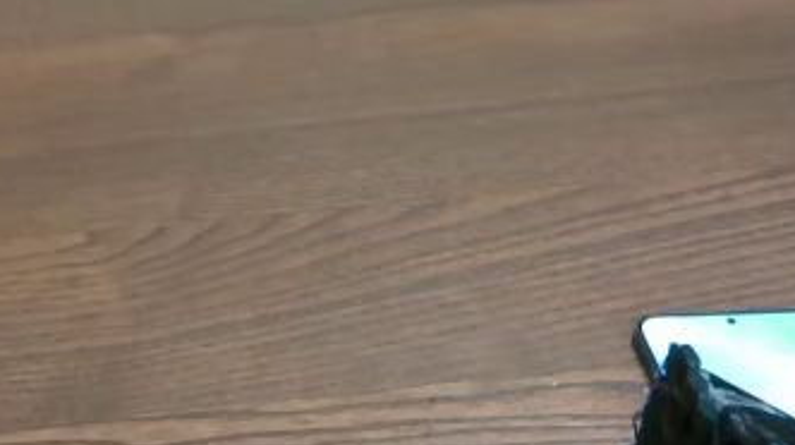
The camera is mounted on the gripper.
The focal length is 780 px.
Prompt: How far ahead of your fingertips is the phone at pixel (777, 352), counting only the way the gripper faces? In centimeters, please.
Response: About 15.2 cm

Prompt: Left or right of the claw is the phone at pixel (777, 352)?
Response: Right

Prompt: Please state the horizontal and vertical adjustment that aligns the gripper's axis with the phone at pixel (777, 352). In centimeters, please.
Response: 18.5 cm to the right; 13.1 cm down

